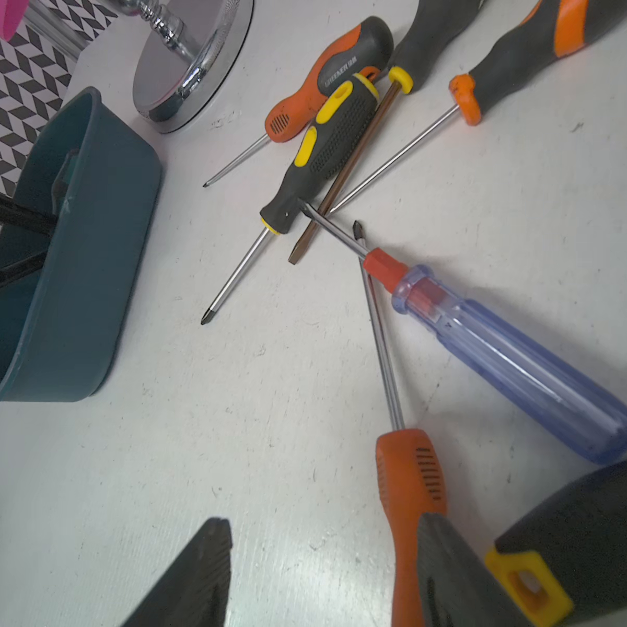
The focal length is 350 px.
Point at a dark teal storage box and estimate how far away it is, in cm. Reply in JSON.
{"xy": [43, 332], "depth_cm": 21.9}
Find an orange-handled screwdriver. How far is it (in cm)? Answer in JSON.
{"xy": [409, 473], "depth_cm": 11.1}
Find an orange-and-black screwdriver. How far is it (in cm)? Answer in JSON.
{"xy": [360, 50], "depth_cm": 16.9}
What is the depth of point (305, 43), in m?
0.234
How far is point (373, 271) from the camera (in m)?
0.146
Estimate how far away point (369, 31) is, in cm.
16.5
